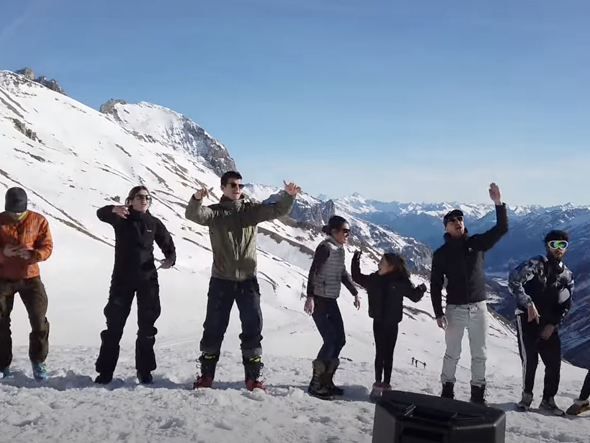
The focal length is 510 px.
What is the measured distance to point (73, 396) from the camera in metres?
6.79

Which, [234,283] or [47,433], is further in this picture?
[234,283]

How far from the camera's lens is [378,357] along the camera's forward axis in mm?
8373

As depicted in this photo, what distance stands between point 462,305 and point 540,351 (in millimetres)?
1560

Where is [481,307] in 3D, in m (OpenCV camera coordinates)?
(2.89, 1.34, 7.97)

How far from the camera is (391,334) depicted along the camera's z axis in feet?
27.0

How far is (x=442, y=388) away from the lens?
8.70 metres

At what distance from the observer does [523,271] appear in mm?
7992

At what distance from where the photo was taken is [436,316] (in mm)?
7944

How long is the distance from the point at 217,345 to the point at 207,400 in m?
1.01

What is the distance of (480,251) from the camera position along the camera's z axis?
314 inches

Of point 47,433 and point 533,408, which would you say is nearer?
point 47,433

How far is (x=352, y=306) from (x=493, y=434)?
49282 millimetres

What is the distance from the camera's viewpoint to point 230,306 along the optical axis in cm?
767

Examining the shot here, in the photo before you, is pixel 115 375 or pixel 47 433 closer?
pixel 47 433

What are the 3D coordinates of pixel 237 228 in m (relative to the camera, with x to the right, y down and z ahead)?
(-0.86, 0.10, 7.65)

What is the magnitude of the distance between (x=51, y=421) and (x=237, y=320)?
19684 mm

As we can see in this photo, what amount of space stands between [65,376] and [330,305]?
437 centimetres

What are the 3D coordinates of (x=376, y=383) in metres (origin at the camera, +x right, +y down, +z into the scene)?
(1.30, 2.58, 8.17)

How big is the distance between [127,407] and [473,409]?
4.45m

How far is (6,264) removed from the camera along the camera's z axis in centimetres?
740
